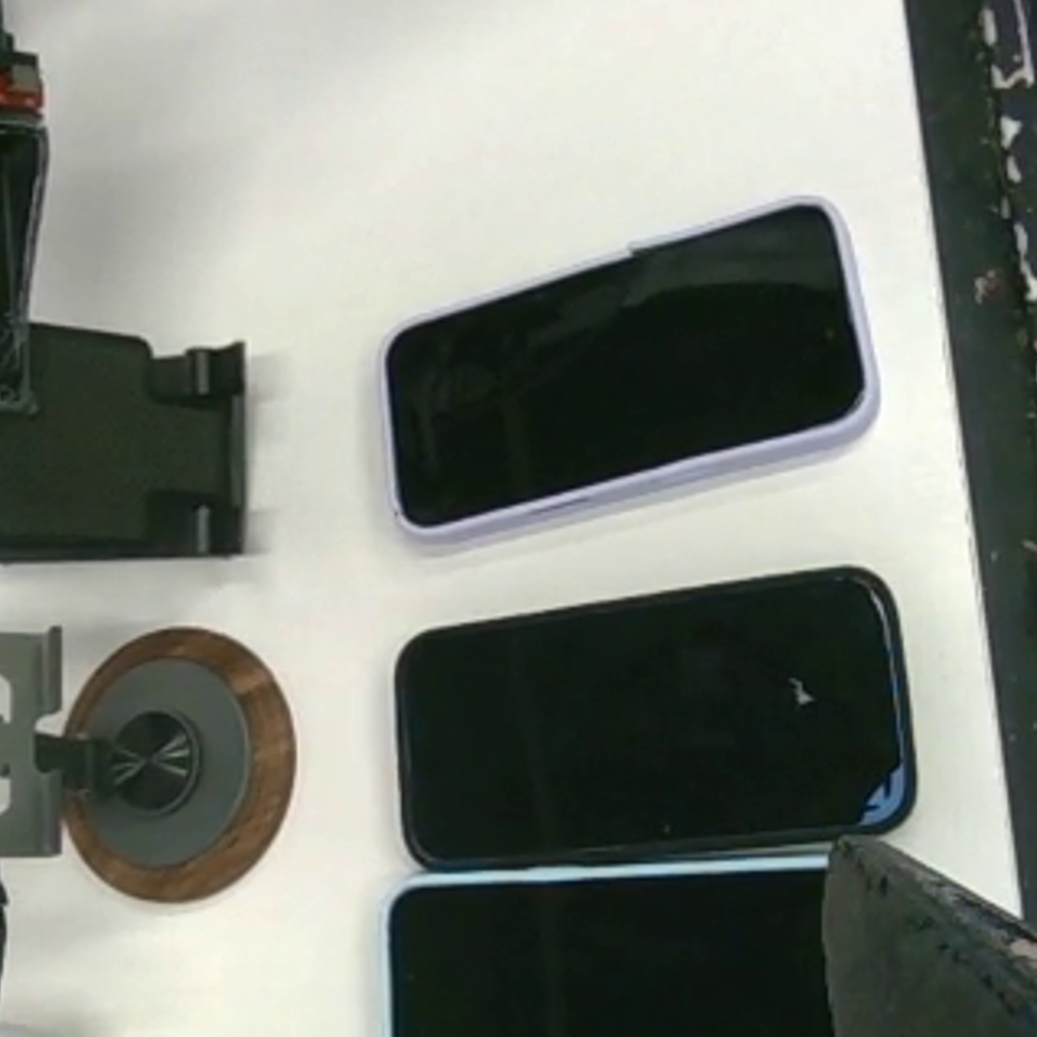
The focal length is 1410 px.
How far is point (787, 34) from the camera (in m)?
0.43
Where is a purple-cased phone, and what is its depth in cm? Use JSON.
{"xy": [803, 223], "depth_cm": 41.2}
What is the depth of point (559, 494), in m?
0.43
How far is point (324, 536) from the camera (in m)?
0.47
